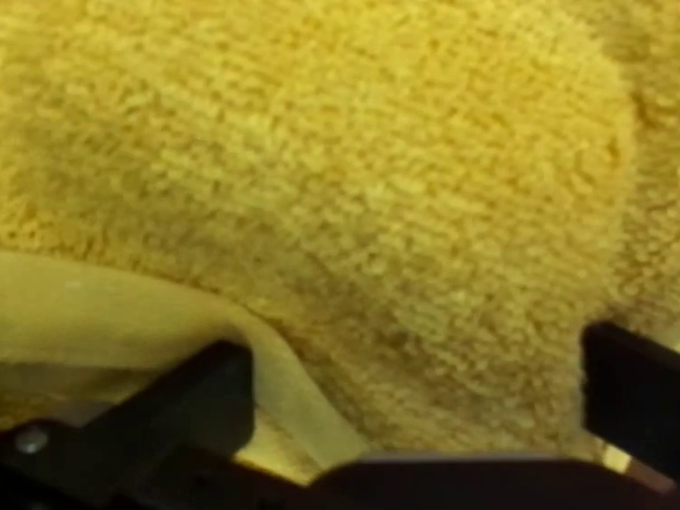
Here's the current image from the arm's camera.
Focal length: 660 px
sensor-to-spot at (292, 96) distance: 12 centimeters
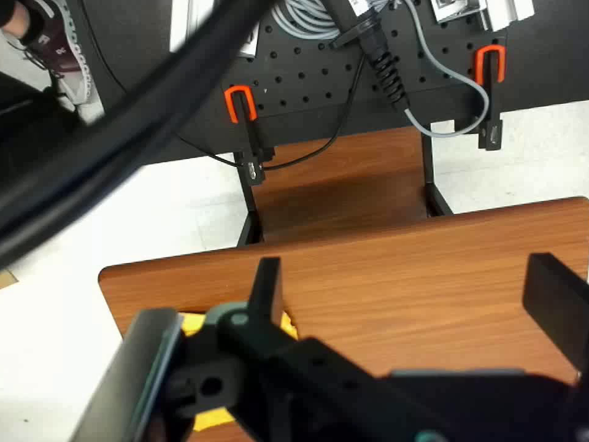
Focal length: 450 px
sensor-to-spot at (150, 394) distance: 9 centimeters
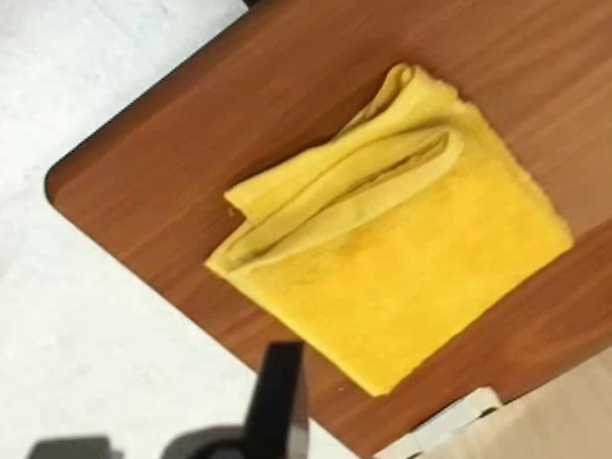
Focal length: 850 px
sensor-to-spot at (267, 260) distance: 51 centimeters
